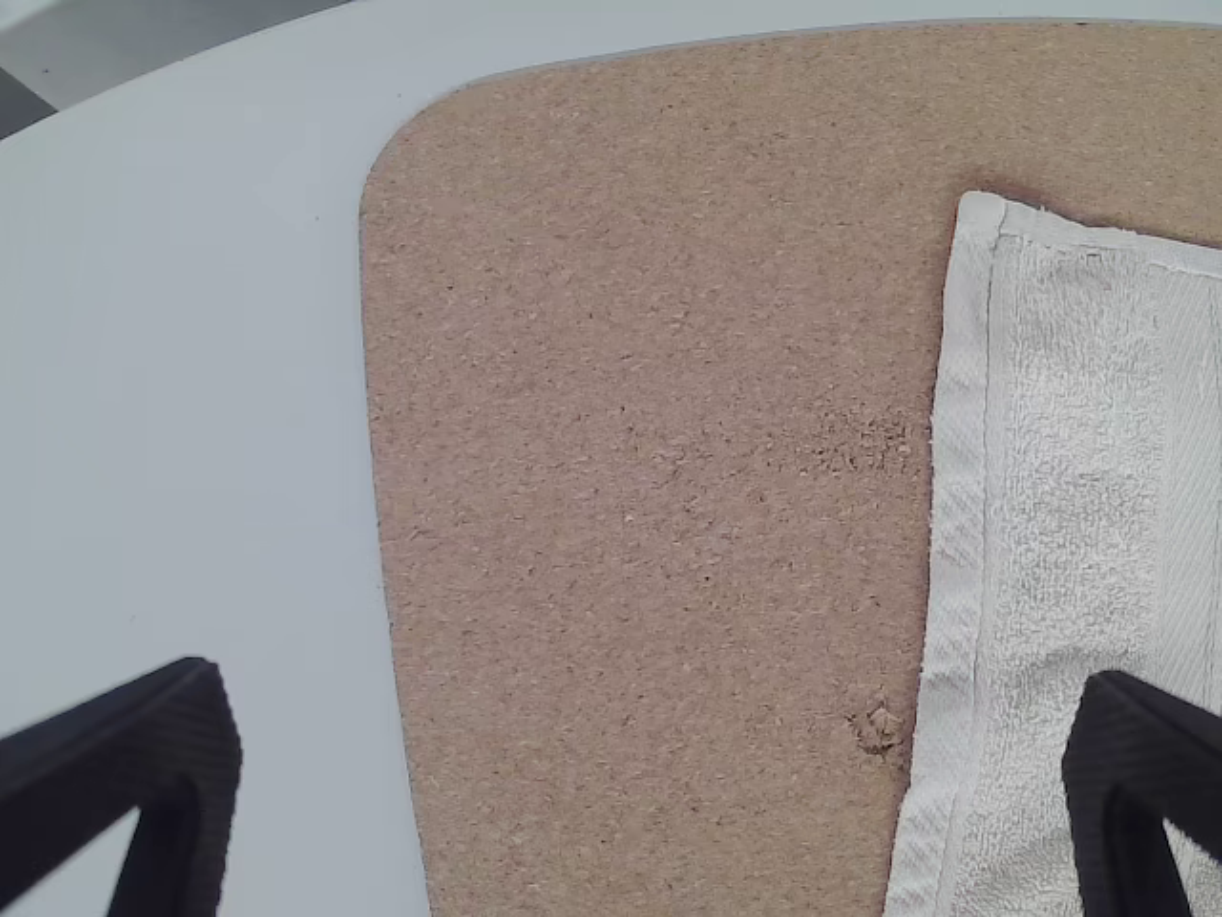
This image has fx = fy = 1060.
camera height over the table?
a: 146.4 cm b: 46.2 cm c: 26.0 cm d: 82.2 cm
c: 26.0 cm

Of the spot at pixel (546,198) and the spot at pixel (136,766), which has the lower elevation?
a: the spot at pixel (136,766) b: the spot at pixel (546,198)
b: the spot at pixel (546,198)

